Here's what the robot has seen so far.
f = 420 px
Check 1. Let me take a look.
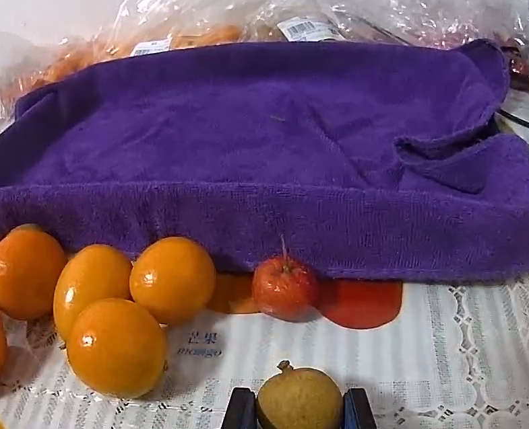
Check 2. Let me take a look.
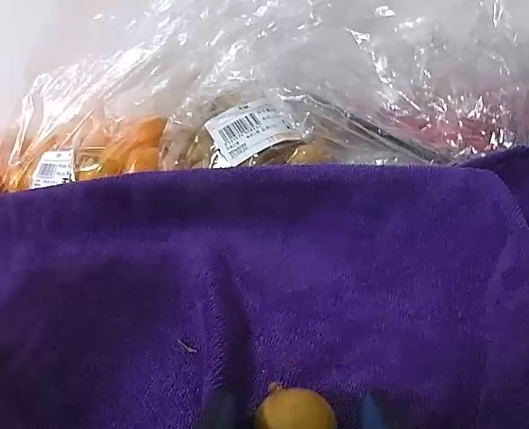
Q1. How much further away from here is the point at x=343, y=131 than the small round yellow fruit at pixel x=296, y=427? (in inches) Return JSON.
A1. {"answer_in": 4.5}

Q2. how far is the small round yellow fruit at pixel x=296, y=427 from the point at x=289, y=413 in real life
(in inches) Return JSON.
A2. {"answer_in": 0.2}

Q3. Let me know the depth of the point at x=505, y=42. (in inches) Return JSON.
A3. {"answer_in": 6.7}

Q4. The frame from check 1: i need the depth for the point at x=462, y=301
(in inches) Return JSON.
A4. {"answer_in": 5.7}

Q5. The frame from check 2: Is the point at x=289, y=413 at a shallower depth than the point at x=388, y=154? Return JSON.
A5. {"answer": true}

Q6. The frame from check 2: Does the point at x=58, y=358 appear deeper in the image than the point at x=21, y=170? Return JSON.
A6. {"answer": false}

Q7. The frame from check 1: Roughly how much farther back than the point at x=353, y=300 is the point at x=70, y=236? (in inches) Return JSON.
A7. {"answer_in": 1.3}

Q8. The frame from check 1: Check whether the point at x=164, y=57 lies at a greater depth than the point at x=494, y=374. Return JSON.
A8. {"answer": true}

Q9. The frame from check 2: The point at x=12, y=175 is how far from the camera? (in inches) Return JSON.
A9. {"answer_in": 12.6}

